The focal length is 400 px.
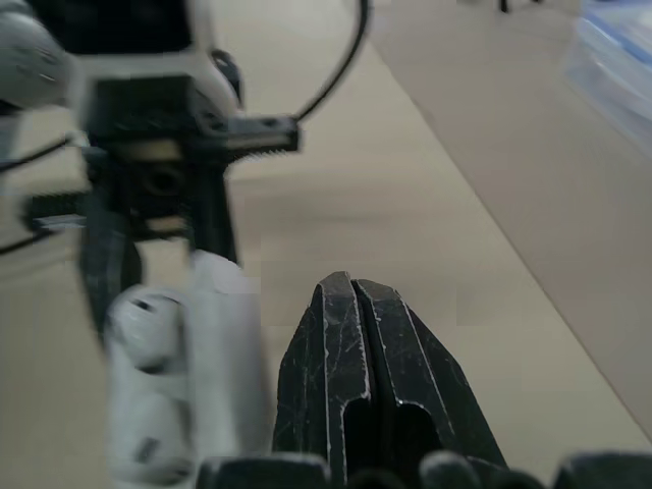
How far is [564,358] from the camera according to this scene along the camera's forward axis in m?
0.251

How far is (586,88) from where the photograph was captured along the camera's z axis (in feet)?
1.418

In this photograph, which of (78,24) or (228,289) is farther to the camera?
(78,24)

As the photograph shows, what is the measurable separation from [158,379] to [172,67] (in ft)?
0.319

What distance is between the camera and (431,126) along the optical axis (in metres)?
0.393

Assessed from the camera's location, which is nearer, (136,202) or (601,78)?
(136,202)

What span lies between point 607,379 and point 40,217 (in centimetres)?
31.0

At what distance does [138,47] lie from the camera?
122 millimetres

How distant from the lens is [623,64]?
37.9 centimetres

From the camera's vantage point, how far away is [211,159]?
144 mm

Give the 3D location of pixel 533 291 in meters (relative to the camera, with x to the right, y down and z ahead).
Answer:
(0.146, 0.033, 0.281)

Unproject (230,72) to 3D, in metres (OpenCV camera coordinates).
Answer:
(-0.044, -0.079, 0.181)

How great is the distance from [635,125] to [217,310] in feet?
1.499

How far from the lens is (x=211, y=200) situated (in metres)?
0.135

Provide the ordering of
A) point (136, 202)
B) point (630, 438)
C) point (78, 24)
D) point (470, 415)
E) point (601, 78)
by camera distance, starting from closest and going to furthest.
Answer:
point (470, 415) → point (78, 24) → point (136, 202) → point (630, 438) → point (601, 78)

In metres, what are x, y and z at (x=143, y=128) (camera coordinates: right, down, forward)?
(-0.061, -0.039, 0.131)

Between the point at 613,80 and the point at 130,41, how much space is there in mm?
453

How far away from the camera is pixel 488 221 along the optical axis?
321mm

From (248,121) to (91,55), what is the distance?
0.052 m

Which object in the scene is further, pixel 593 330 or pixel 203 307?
pixel 593 330

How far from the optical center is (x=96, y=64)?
125 millimetres

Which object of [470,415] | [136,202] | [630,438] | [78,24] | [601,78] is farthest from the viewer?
[601,78]

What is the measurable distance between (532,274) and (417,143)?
16.1 cm
